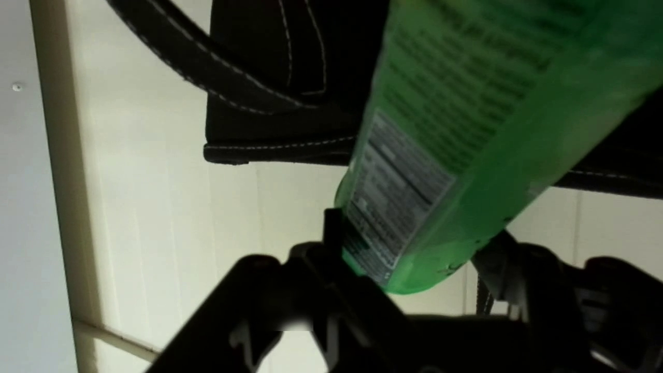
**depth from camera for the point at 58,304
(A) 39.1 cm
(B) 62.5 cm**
B

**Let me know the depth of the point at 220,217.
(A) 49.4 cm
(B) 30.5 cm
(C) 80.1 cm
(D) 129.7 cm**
A

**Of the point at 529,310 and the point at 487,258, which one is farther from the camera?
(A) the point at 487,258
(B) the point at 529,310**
A

